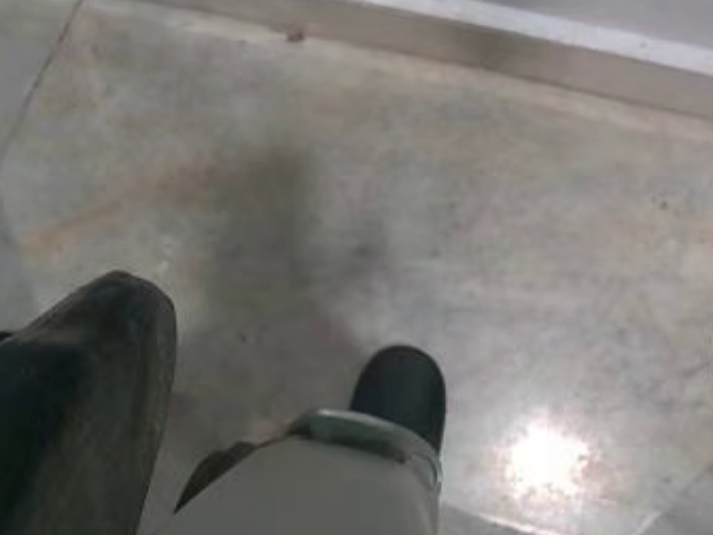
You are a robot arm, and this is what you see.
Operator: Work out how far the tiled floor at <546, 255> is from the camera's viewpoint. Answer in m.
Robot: Roughly 0.650 m
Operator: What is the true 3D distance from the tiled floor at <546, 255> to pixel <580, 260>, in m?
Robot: Roughly 0.026 m
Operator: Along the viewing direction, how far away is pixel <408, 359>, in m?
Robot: Roughly 0.647 m
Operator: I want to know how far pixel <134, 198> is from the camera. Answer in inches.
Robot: Roughly 27.1 in
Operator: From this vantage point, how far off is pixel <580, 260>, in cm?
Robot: Roughly 64.7 cm
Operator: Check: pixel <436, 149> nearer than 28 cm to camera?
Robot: No
